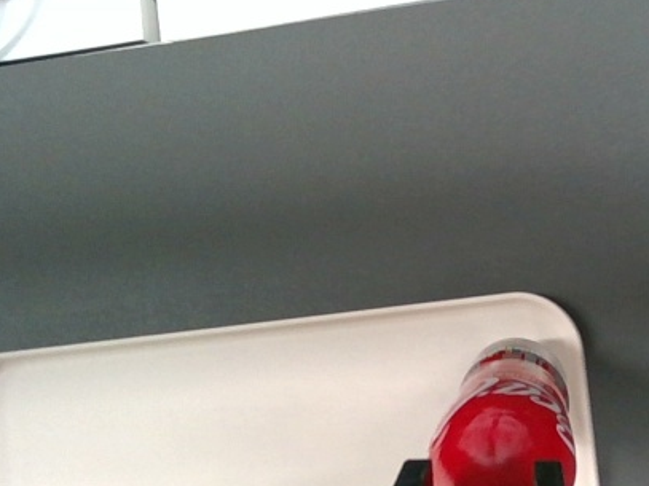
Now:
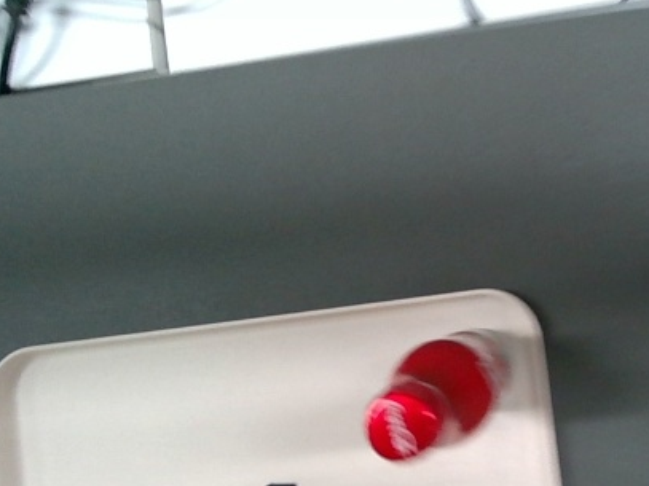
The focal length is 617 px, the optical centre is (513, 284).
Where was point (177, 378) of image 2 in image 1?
[165, 391]
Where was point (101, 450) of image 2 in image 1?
[78, 472]
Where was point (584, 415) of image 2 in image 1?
[629, 443]
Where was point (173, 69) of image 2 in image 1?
[164, 39]
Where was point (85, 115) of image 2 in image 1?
[65, 91]
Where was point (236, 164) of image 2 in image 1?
[234, 147]
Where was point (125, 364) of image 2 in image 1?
[106, 374]
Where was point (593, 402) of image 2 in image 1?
[645, 426]
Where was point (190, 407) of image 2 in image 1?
[179, 424]
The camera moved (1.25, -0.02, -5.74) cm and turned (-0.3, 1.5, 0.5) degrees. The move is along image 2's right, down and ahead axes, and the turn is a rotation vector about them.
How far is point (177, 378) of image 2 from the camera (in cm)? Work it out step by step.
Match in image 1: (165, 391)
Lens distortion: small
With the camera's turn undone = (165, 391) rotated by (0.3, -1.5, -0.5) degrees = (145, 392)
Shift in x = 145 - 177 = -32 px
Pixels from centre = 145 - 513 = -368 px
Depth = (focal length × move right - pixels from centre × move ahead) / shift = (617 × 1.25 - (-368) × (-5.74)) / (-32) = (771.25 - 2112.32) / (-32) = -1341.07 / (-32) = 41.9 cm
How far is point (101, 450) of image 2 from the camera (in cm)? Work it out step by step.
Match in image 1: (78, 472)
Lens distortion: small
With the camera's turn undone = (78, 472) rotated by (0.3, -1.5, -0.5) degrees = (56, 476)
Shift in x = 56 - 101 = -45 px
Pixels from centre = 56 - 513 = -457 px
Depth = (focal length × move right - pixels from centre × move ahead) / shift = (617 × 1.25 - (-457) × (-5.74)) / (-45) = (771.25 - 2623.18) / (-45) = -1851.93 / (-45) = 41.2 cm
